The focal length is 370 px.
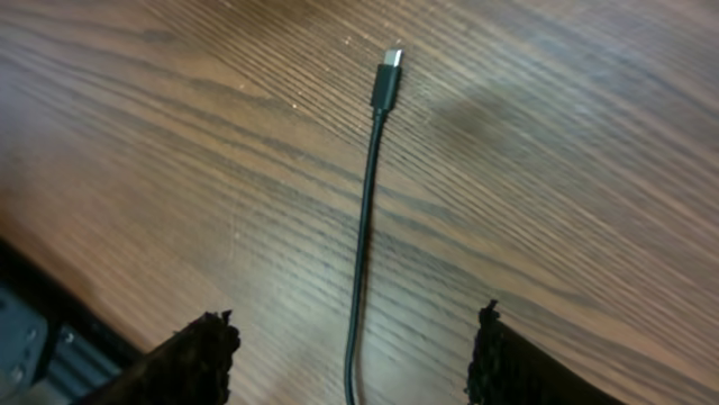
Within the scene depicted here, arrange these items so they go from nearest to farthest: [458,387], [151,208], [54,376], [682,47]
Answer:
1. [682,47]
2. [458,387]
3. [151,208]
4. [54,376]

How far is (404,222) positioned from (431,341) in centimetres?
6.6

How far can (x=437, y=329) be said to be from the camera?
19.2cm

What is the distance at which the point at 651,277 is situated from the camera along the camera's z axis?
0.523 ft

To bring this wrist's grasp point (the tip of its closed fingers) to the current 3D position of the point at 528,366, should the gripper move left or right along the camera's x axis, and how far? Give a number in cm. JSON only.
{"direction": "right", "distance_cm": 3.2}

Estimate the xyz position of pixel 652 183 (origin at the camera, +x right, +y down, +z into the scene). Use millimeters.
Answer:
(125, -7, 153)

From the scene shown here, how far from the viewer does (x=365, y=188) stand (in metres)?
0.186

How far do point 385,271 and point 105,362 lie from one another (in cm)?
20.4

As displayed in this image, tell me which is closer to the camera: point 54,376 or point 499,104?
point 499,104

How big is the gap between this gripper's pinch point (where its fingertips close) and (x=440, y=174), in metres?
0.104

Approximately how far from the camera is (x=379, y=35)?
0.173 metres

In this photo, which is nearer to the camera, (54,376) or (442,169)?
(442,169)

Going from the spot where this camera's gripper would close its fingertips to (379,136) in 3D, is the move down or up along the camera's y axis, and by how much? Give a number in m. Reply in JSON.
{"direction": "up", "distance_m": 0.066}

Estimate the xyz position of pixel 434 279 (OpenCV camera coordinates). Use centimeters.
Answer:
(4.0, 4.1, 18.7)

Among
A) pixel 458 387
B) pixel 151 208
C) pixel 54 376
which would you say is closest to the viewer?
pixel 458 387

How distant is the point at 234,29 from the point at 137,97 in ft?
0.255

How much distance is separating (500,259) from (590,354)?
62mm

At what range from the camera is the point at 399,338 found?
0.199 m

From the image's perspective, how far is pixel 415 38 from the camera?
0.169 metres

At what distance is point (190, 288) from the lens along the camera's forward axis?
0.768ft

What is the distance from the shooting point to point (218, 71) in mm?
201

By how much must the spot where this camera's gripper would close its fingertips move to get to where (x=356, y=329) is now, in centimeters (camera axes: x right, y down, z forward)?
(0.1, 3.7, 10.8)

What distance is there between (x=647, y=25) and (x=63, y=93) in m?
0.321

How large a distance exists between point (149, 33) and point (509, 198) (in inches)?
8.56

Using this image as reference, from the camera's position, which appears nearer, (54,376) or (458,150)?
(458,150)

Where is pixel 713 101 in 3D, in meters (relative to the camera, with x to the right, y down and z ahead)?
(0.140, -0.039, 0.142)

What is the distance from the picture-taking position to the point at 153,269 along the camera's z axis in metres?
0.240
